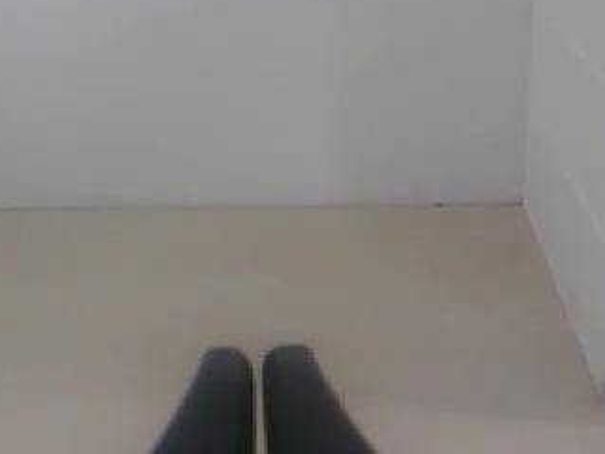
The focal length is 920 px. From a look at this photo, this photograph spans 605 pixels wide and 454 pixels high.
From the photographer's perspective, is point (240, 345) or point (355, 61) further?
point (355, 61)

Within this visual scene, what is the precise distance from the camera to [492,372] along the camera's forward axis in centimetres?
46.8

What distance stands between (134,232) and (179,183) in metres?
0.052

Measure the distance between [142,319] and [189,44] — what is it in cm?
19.6

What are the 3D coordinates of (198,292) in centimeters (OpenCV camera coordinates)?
(-6.1, 3.9, 54.6)

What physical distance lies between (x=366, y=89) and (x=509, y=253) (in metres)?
0.141

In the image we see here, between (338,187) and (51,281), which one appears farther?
(338,187)

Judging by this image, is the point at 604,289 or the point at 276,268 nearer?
the point at 604,289

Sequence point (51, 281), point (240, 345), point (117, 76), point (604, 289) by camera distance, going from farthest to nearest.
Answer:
1. point (117, 76)
2. point (51, 281)
3. point (240, 345)
4. point (604, 289)

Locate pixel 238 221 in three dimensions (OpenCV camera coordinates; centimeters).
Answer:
(-4.4, -0.4, 63.6)

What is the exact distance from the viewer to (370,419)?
0.436 metres

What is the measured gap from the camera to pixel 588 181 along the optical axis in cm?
45.9

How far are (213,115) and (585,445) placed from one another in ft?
1.079

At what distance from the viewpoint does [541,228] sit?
1.888 feet

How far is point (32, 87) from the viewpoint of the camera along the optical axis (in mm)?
632

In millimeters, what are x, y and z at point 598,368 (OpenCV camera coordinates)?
(139, 66, 454)

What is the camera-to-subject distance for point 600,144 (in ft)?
1.438

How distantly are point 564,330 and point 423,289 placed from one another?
8.2cm

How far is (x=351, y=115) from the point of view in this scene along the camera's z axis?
0.623 metres

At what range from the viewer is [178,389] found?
461 mm

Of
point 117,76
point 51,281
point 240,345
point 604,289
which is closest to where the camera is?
point 604,289

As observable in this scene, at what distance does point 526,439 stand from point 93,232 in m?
0.331

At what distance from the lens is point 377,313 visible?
20.49 inches
